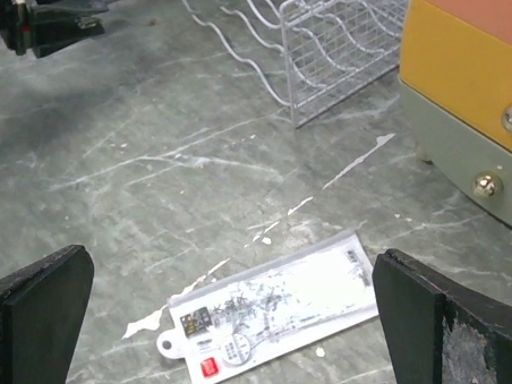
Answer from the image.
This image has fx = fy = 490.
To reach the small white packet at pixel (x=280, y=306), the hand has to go right.
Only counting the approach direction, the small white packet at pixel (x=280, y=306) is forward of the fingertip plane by 5 inches.
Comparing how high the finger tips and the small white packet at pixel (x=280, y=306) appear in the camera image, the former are higher.
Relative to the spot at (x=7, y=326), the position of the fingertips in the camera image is higher.
